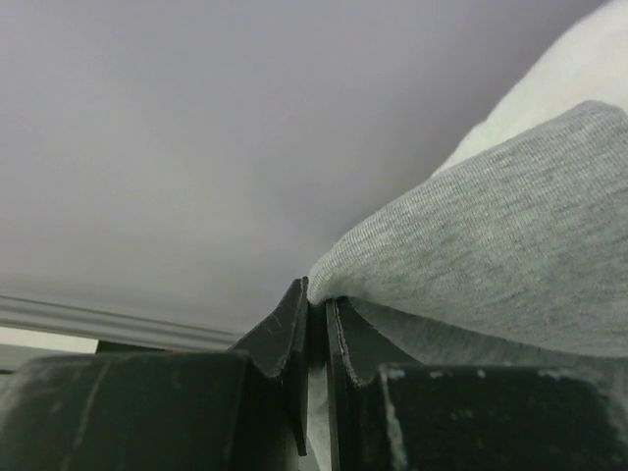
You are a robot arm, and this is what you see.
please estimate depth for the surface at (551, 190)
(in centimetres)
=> 14.3
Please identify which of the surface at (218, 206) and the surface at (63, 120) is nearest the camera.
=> surface at (63, 120)
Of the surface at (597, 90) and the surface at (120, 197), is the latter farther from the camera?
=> Yes.
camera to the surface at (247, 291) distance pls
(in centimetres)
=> 59.5
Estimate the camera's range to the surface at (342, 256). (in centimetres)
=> 11.9
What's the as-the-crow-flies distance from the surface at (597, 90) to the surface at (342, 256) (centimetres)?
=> 20.2
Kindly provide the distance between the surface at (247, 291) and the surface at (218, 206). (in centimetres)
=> 19.9
